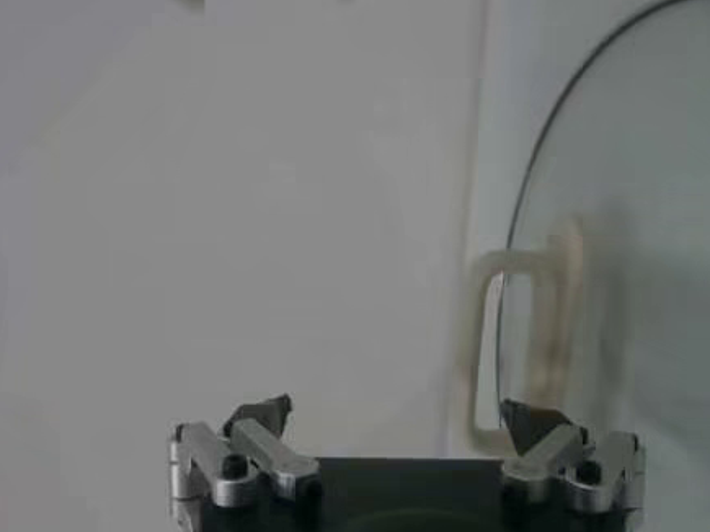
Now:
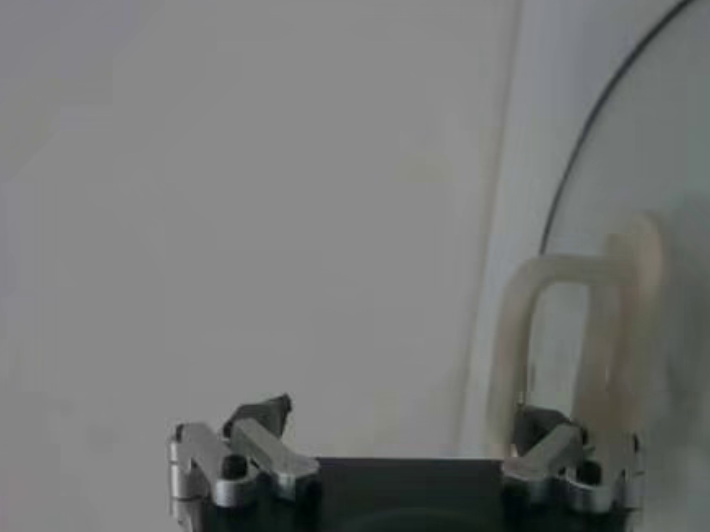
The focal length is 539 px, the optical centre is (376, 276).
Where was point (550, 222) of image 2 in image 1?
[516, 226]
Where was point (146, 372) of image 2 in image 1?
[147, 380]
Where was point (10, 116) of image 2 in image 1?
[20, 142]
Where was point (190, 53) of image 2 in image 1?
[187, 82]
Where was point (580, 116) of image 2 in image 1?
[537, 131]
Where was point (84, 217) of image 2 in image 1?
[88, 235]
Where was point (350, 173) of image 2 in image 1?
[336, 189]
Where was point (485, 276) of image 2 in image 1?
[463, 280]
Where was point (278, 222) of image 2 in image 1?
[270, 235]
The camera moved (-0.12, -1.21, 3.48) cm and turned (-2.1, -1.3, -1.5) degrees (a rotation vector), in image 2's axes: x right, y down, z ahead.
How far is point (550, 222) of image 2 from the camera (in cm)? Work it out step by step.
In image 1: (516, 226)
Lens distortion: small
Without the rotation = (516, 226) rotated by (2.1, 1.3, 1.5) degrees = (531, 210)
Disparity in x = 531 - 550 = -19 px
Pixels from centre = 531 - 376 = 155 px
Depth = (focal length * move right - pixels from centre * move ahead) / disparity = (539 * (-0.12) - 155 * 3.48) / (-19) = (-64.68 - 539.4) / (-19) = -604.08 / (-19) = 31.8 cm
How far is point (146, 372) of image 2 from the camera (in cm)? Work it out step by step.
In image 1: (147, 380)
Lens distortion: small
Without the rotation = (147, 380) rotated by (2.1, 1.3, 1.5) degrees = (160, 353)
Disparity in y = 353 - 372 = -19 px
Pixels from centre = 353 - 276 = 77 px
Depth = (focal length * move down - pixels from centre * move ahead) / disparity = (539 * (-1.21) - 77 * 3.48) / (-19) = (-652.19 - 267.96) / (-19) = -920.15 / (-19) = 48.4 cm
